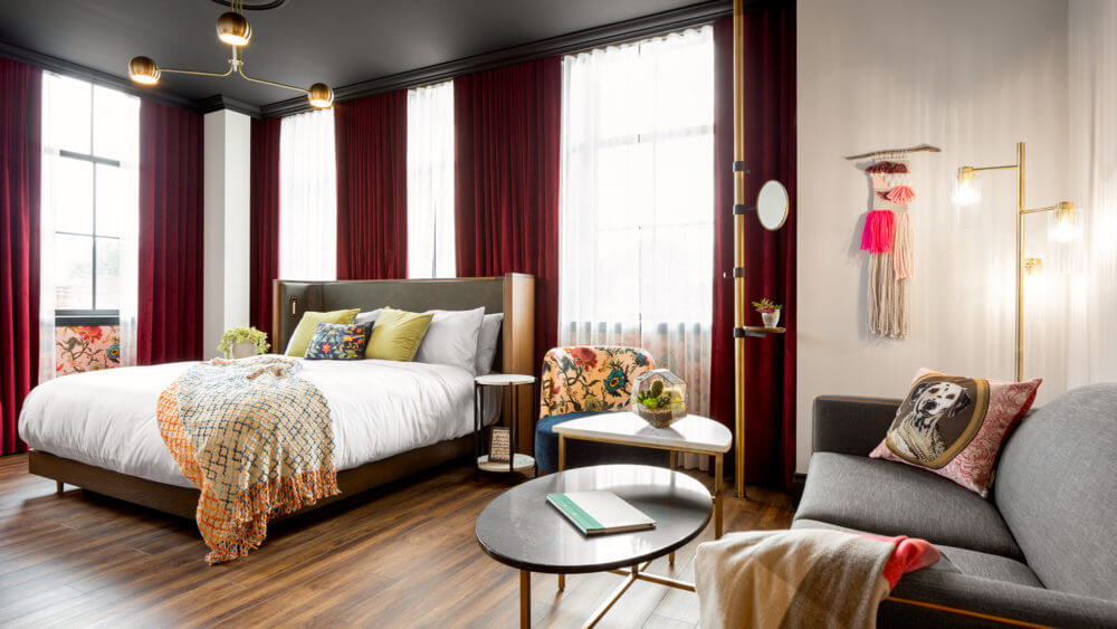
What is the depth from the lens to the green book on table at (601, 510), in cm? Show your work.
Edges: (546, 496), (655, 526)
Physical span across the view ~ 30.8 cm
Span in the image = sqrt((655 - 546)**2 + (526 - 496)**2) = 113 px
Focal length ~ 590 px
Distance from the camera = focal length * physical span / span in the image = 590 * 30.8 / 113 = 160.8 cm
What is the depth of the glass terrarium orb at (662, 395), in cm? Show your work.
Edges: (658, 369), (658, 428)
Physical span across the view ~ 24.7 cm
Span in the image = 428 - 369 = 59 px
Distance from the camera = focal length * physical span / span in the image = 590 * 24.7 / 59 = 247.0 cm
